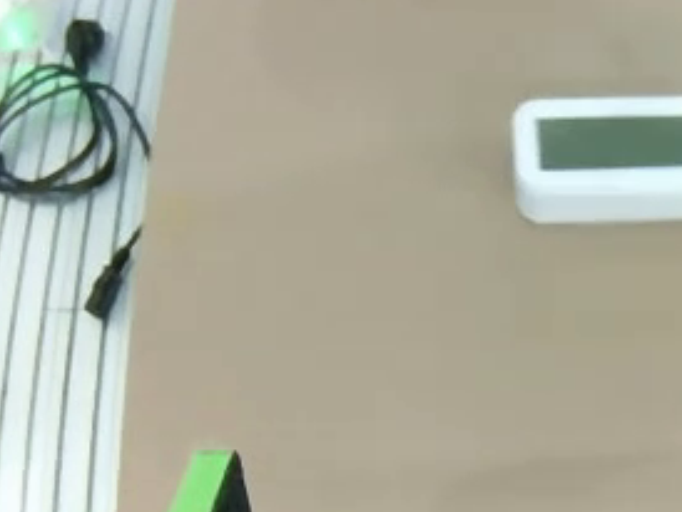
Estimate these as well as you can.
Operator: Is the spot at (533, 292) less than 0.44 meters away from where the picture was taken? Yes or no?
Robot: No
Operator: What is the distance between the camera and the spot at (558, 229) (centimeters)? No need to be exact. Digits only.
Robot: 59
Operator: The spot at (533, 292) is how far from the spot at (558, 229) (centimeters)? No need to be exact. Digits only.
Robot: 5
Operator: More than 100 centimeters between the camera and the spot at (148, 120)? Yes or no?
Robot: No
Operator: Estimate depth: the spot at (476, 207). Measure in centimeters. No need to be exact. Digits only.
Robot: 60
